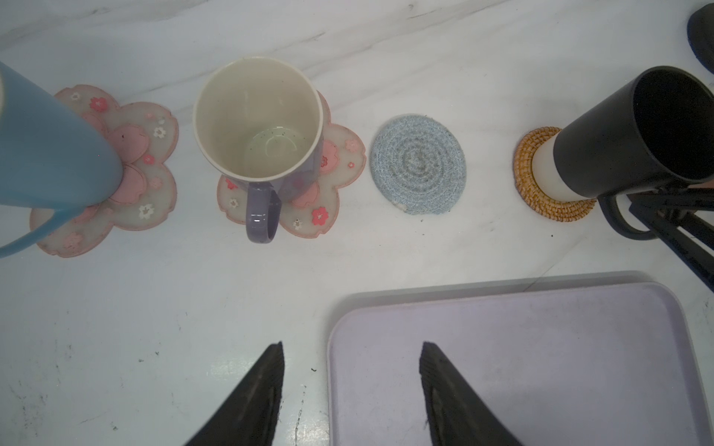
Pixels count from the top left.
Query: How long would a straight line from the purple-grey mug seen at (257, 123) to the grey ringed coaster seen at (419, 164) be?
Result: Close to 6.7 in.
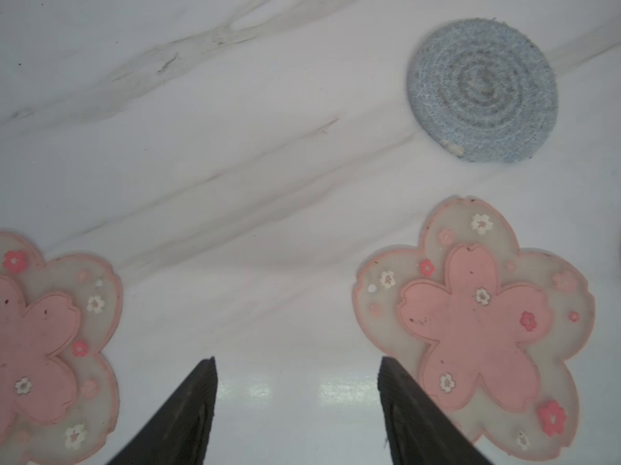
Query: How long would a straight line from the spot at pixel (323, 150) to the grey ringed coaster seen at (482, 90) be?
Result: Close to 5.0 in.
